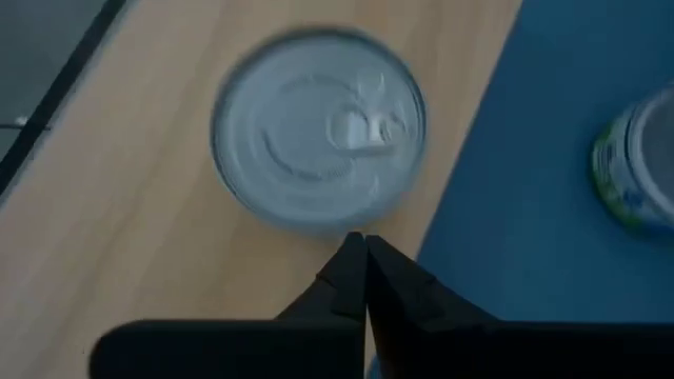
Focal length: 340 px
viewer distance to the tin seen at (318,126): 5.3in
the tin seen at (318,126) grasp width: 3.3in
